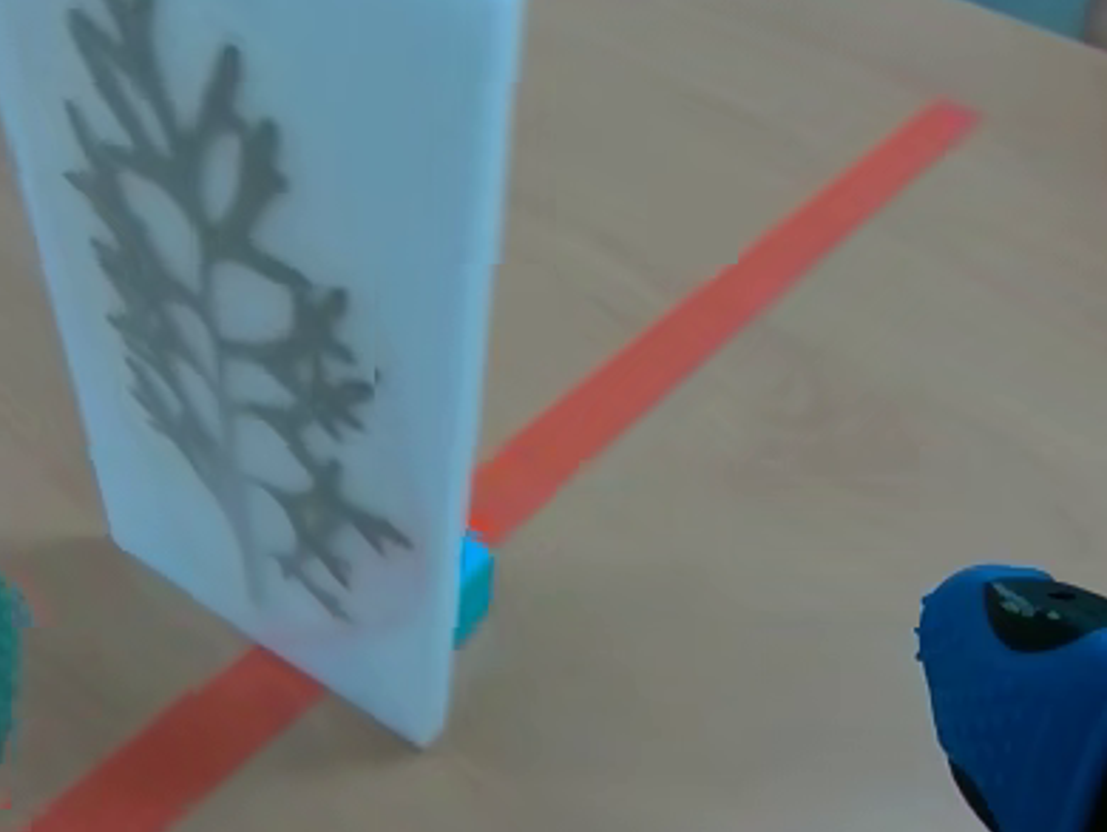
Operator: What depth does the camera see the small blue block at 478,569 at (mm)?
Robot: 237
